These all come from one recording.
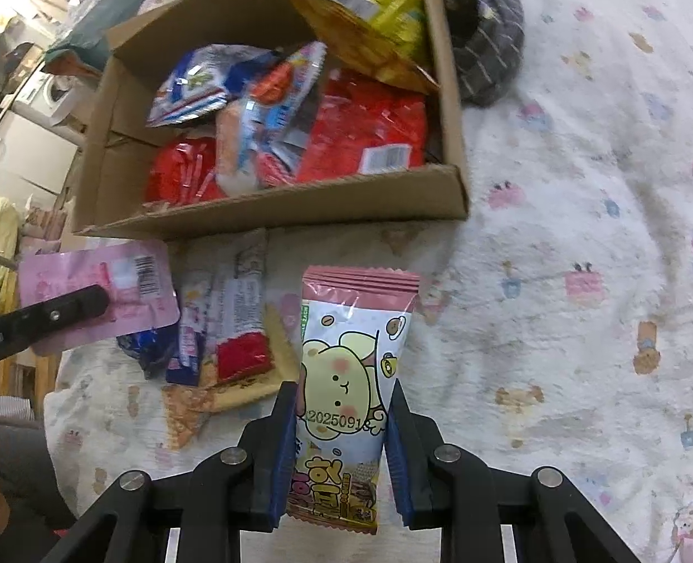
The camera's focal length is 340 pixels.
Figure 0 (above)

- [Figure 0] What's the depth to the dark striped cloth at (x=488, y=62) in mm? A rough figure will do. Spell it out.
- One hundred seventy-nine millimetres
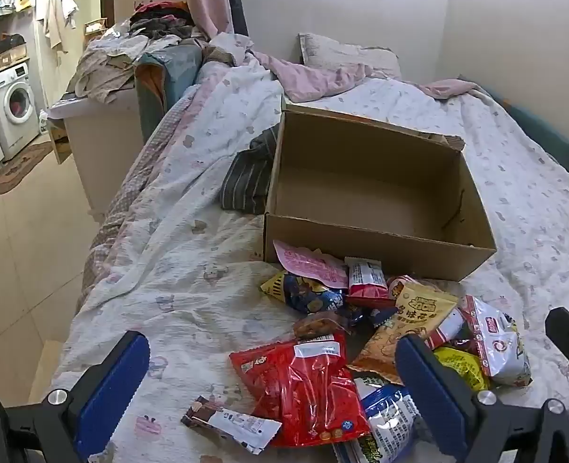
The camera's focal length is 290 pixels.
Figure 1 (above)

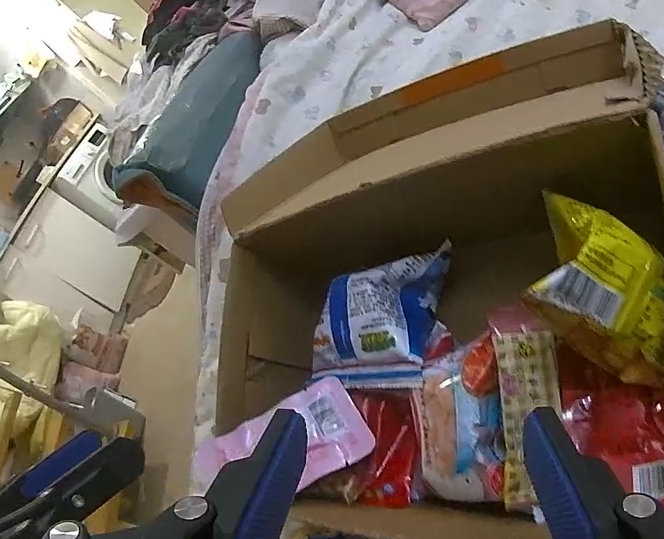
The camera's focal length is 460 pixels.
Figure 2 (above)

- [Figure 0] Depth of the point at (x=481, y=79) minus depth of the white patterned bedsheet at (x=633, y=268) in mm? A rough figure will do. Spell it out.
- Fifty-six millimetres
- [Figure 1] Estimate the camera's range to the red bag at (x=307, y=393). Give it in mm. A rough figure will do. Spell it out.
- One hundred eighty-five millimetres
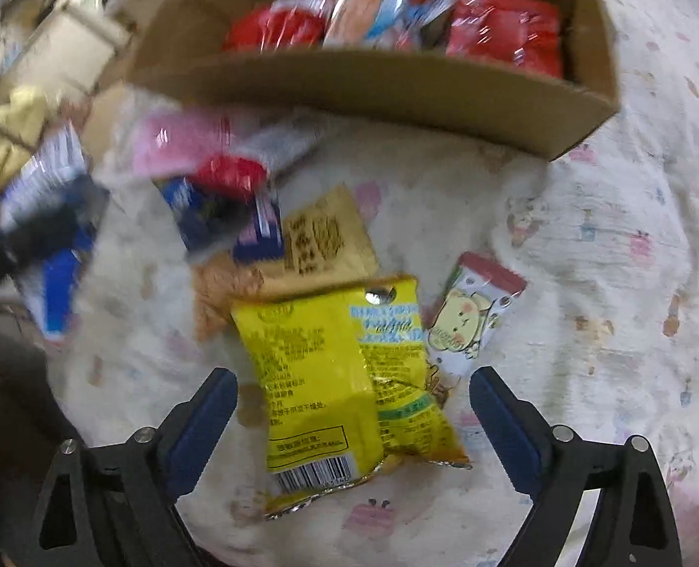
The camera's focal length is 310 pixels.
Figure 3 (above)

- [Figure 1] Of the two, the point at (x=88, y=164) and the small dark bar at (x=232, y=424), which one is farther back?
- The point at (x=88, y=164)
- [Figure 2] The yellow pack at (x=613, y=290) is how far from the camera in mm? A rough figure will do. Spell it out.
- One hundred fifty-eight millimetres
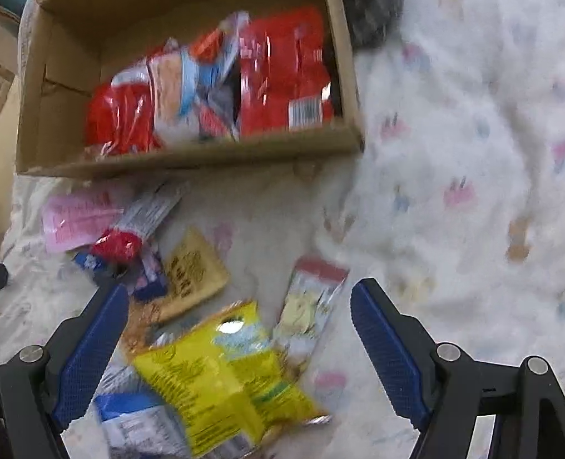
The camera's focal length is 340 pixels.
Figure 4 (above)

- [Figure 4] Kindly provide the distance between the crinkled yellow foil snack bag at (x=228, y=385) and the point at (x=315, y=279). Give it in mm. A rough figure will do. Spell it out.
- Eighty-seven millimetres
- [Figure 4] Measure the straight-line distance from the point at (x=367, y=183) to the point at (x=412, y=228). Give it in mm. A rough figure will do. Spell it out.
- Forty-three millimetres
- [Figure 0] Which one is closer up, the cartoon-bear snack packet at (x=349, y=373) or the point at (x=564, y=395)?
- The cartoon-bear snack packet at (x=349, y=373)
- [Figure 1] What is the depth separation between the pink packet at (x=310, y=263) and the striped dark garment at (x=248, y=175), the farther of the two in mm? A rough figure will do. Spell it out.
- One hundred forty-two millimetres
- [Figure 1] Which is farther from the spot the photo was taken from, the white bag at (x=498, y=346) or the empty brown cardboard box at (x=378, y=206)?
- The empty brown cardboard box
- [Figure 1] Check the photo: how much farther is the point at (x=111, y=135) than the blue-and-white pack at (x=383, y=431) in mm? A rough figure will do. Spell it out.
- Five hundred seventy-five millimetres
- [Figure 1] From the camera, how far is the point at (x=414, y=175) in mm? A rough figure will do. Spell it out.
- Four hundred thirty-eight millimetres
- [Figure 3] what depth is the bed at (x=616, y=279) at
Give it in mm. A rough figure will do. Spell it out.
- One hundred twenty-one millimetres
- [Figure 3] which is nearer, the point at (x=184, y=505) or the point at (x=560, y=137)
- The point at (x=560, y=137)
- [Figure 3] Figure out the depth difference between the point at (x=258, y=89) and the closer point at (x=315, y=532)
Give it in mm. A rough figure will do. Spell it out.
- Twenty-seven millimetres
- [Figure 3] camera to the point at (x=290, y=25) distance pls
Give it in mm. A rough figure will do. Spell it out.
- One hundred fifty-three millimetres
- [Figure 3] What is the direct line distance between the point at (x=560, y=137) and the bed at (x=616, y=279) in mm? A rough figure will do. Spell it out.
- Eighty-two millimetres
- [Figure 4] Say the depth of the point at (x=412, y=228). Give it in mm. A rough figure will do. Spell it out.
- Two hundred six millimetres
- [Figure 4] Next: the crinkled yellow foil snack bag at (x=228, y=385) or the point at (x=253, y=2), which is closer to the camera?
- The crinkled yellow foil snack bag at (x=228, y=385)
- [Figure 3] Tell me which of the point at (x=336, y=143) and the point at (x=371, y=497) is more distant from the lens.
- The point at (x=336, y=143)
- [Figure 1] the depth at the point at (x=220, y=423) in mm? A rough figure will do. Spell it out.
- One hundred seventy millimetres
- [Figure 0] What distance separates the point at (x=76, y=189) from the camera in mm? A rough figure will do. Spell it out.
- Two hundred eleven millimetres
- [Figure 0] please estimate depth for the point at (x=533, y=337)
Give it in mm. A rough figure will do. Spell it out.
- One hundred forty-eight millimetres
